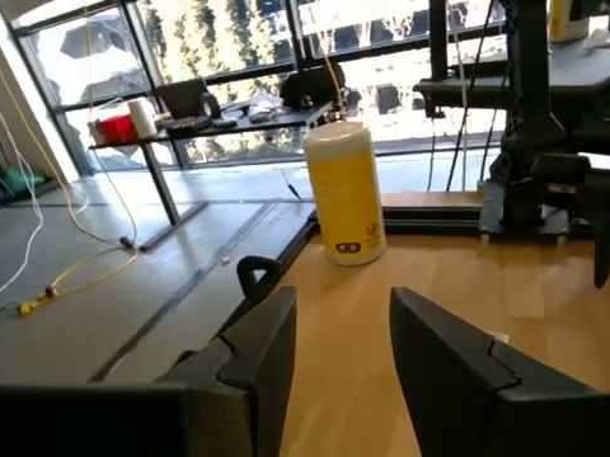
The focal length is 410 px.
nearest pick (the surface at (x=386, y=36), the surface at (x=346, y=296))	The surface at (x=346, y=296)
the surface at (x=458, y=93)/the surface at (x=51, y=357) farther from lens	The surface at (x=51, y=357)
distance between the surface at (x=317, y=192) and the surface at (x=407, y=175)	8.0 feet
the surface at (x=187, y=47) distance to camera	11.6 feet
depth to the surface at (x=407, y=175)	9.7 feet
